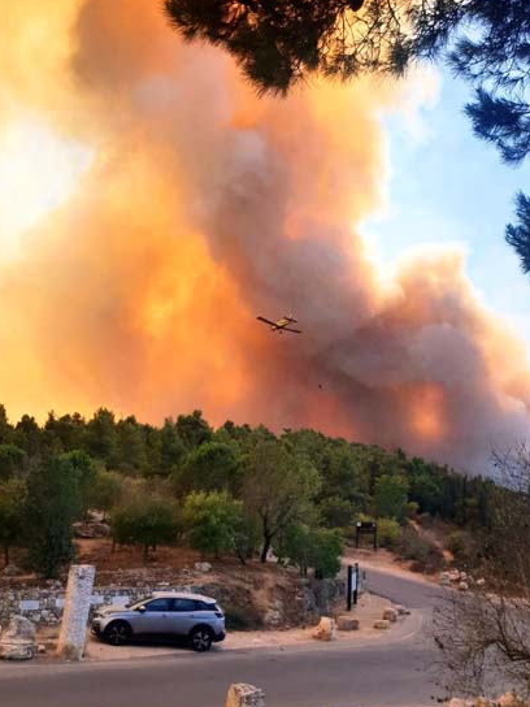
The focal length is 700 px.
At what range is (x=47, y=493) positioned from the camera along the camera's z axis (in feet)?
78.6

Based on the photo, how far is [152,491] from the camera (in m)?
35.1

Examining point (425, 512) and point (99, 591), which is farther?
point (425, 512)

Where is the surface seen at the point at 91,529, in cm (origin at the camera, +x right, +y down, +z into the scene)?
(-992, 1007, 3968)

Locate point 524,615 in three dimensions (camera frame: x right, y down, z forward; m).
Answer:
(3.57, 3.61, 9.62)

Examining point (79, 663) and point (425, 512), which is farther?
point (425, 512)

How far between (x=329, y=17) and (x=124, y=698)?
11335 mm

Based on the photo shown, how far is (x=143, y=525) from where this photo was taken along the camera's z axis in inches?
1157

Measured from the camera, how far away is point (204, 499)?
3033 centimetres

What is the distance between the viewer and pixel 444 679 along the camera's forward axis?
48.4 ft

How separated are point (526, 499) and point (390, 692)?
679cm

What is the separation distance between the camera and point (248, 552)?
33.8 metres

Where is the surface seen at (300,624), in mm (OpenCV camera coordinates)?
(1378, 10477, 26918)

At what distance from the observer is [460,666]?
10047 millimetres

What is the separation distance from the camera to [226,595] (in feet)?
83.9

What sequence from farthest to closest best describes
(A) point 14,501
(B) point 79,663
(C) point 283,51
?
(A) point 14,501 > (B) point 79,663 > (C) point 283,51

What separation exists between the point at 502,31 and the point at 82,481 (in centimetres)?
3068

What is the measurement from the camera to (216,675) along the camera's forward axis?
49.6 feet

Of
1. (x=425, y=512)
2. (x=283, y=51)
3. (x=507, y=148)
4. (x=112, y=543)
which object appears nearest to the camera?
(x=283, y=51)

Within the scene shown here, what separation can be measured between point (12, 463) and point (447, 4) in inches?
1329

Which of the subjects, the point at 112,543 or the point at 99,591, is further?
the point at 112,543

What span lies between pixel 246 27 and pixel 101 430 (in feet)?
167

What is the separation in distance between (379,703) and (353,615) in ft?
55.5
